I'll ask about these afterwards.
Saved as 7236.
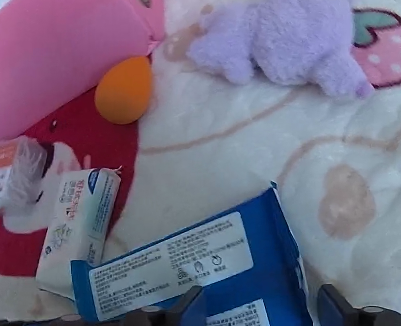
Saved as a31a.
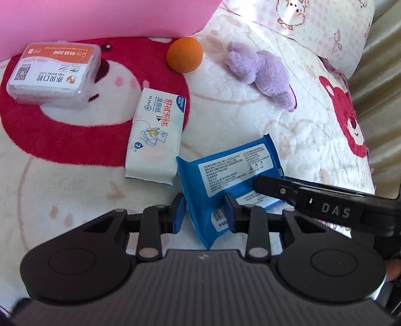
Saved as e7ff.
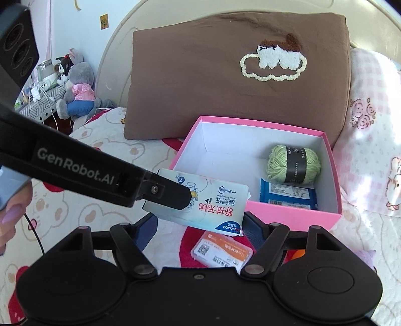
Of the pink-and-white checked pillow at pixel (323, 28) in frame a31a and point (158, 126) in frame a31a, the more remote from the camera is the pink-and-white checked pillow at pixel (323, 28) in frame a31a.
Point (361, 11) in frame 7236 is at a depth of 20.3 centimetres.
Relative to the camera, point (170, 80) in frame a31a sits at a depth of 19.1 centimetres.
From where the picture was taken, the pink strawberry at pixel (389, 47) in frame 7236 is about 18.2 centimetres away.
